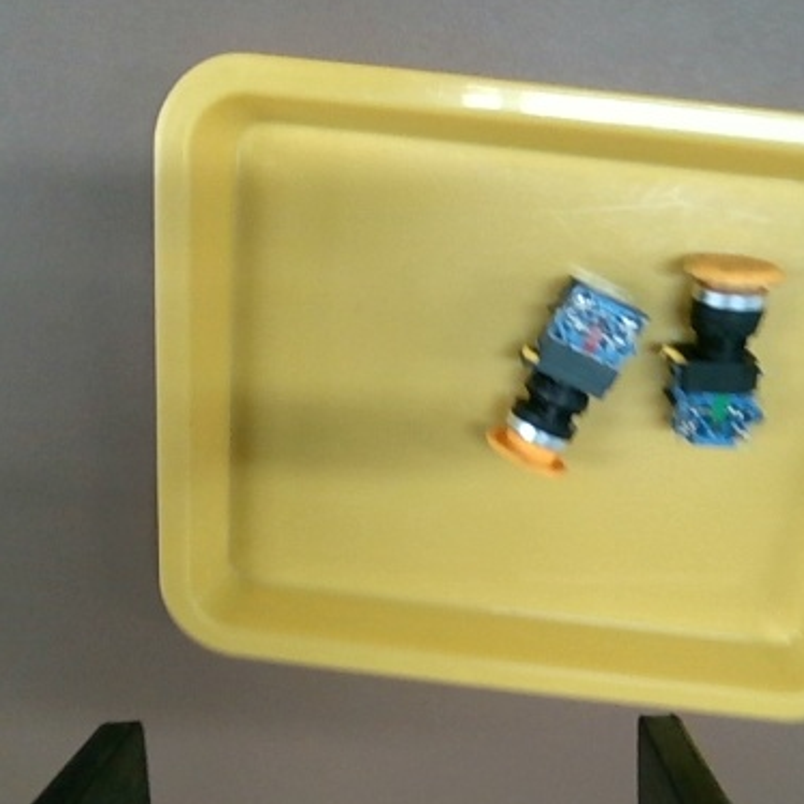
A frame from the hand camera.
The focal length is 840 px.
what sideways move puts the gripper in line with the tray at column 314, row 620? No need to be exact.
Roughly 51 mm to the left.
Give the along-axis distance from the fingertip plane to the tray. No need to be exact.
230 mm forward.
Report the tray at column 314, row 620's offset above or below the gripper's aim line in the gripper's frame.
You'd move 59 mm down.
